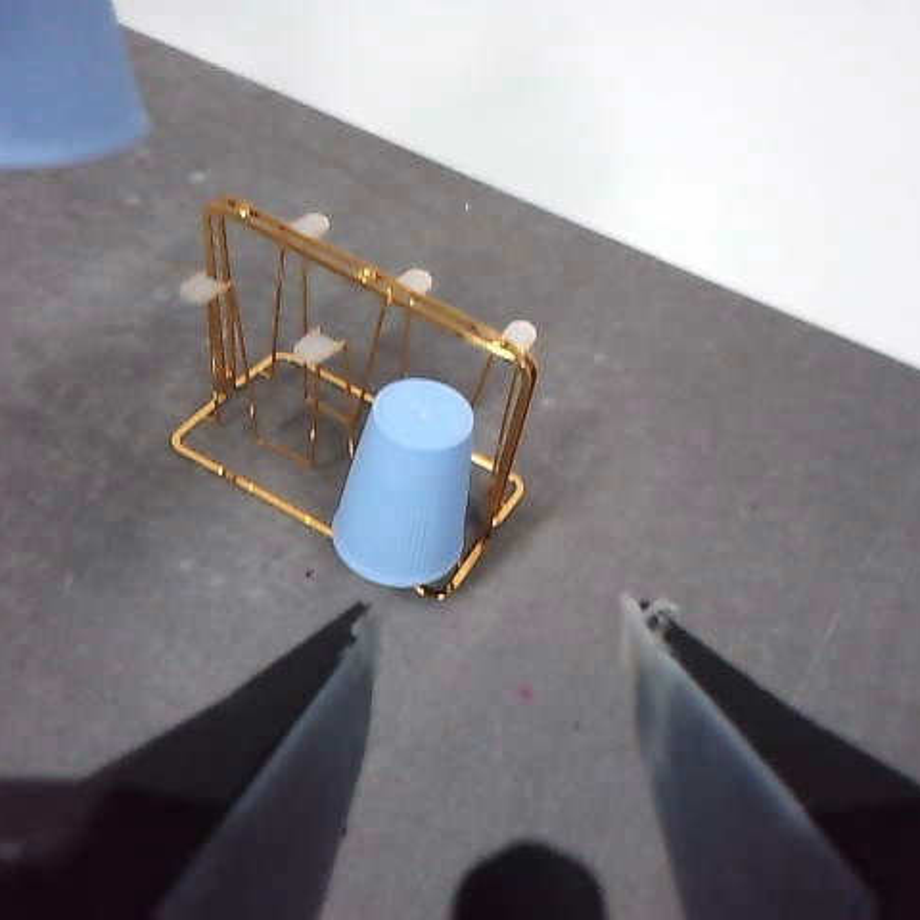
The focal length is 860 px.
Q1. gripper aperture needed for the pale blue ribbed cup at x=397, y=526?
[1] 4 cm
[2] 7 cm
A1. 2

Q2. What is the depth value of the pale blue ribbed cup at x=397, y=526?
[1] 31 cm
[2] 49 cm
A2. 2

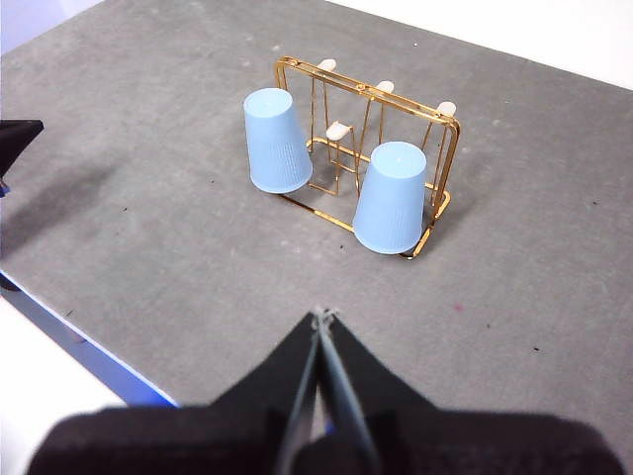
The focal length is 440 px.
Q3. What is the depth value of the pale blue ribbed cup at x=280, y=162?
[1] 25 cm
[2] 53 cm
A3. 2

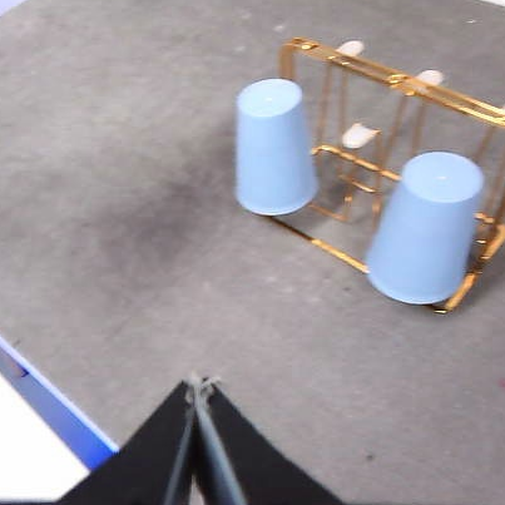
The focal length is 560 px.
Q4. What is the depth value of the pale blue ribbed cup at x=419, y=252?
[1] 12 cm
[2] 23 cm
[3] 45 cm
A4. 3

